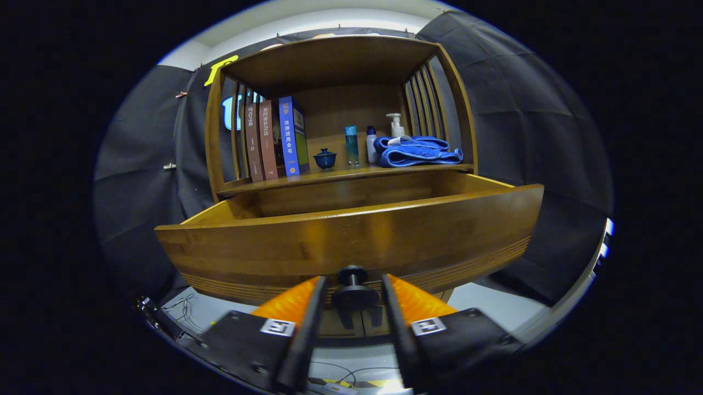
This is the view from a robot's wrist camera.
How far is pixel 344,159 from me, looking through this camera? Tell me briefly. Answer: Looking through the camera, pixel 344,159 is about 24.8 in away.
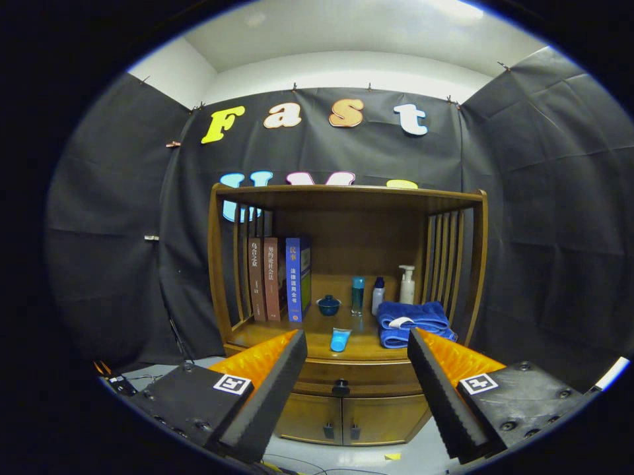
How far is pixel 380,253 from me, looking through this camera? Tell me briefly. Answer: Looking through the camera, pixel 380,253 is about 27.7 in away.
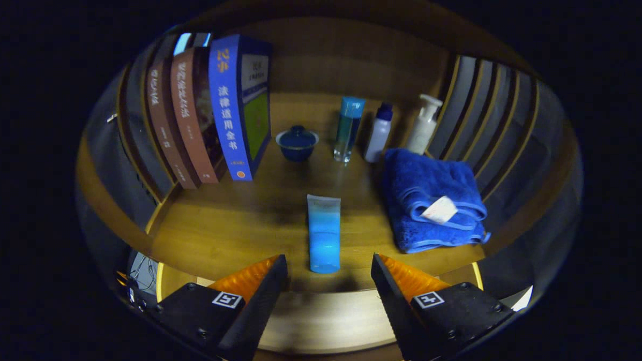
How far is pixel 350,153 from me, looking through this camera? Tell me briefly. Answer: Looking through the camera, pixel 350,153 is about 13.1 in away.
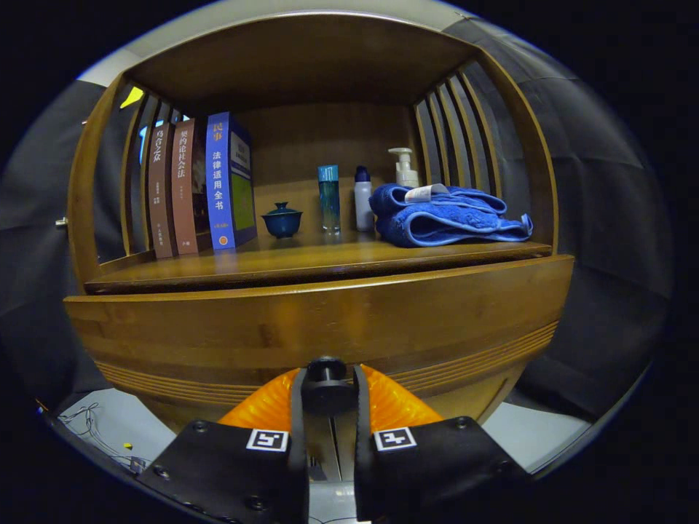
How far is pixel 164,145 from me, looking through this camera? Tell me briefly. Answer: Looking through the camera, pixel 164,145 is about 9.7 in away.
